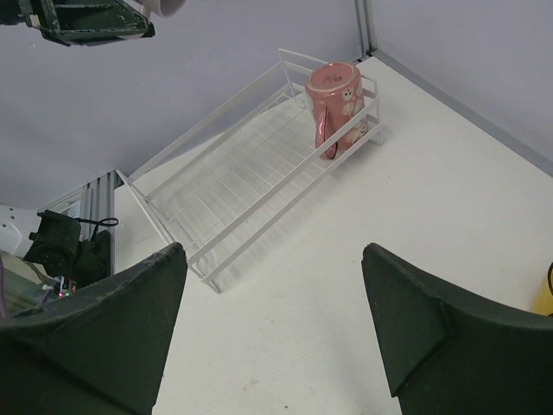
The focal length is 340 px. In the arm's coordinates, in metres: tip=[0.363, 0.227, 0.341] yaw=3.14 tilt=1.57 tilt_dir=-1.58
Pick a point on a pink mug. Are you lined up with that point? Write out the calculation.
Pink mug: pixel (334, 86)
Spot straight below the gripper: (361, 395)
Gap right in the image ≈ 0.039 m, ignoring height (the point only appears left of the landing spot because of the viewpoint)
Gap up in the image ≈ 0.372 m
Image right, in the arm's axes = (cos(yaw), sin(yaw)) = (cos(3.14), sin(3.14)) = (-1.000, 0.002)
Image up, in the arm's axes = (-sin(yaw), cos(yaw)) = (-0.002, -1.000)
Move = gap right * image right + gap up * image up = 0.039 * (-1.000, 0.002) + 0.372 * (-0.002, -1.000) = (-0.040, -0.372) m
Goal = tip + move = (0.363, 0.227) + (-0.040, -0.372) = (0.323, -0.145) m
Length of the move = sqrt((-0.040)^2 + (-0.372)^2) = 0.374 m
Lined up (within 0.02 m)? 0.374 >= 0.02, so no
